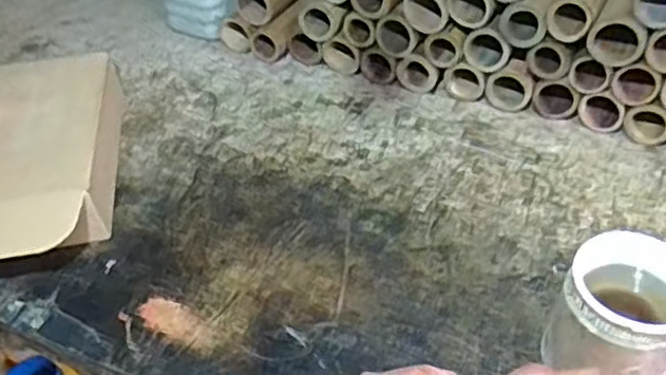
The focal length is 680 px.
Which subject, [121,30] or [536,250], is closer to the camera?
[536,250]

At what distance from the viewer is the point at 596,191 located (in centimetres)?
74.8

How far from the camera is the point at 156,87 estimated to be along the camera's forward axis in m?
0.961

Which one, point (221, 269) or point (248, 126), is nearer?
point (221, 269)

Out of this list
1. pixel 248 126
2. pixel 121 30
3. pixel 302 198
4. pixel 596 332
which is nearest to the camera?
pixel 596 332

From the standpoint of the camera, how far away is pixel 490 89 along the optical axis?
860mm

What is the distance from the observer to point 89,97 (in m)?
0.816

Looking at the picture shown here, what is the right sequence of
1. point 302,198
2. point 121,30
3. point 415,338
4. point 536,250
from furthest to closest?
point 121,30 > point 302,198 > point 536,250 > point 415,338

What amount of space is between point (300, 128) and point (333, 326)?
312mm

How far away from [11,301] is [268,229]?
0.270 meters

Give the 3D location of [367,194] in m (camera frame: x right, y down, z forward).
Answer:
(0.040, 0.009, 0.771)

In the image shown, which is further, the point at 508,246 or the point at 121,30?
the point at 121,30

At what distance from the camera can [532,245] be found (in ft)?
2.277

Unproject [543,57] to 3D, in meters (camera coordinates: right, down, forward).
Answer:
(0.250, -0.155, 0.804)

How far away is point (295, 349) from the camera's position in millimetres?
626

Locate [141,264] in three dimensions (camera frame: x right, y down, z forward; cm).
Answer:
(-20.0, 8.1, 72.3)

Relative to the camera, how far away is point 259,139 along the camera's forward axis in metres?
0.860

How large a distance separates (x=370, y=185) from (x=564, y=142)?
0.801ft

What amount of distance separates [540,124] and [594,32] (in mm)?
137

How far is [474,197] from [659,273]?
0.263m

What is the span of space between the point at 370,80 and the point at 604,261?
478 mm

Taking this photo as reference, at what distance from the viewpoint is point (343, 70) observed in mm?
951

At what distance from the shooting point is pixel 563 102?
848mm
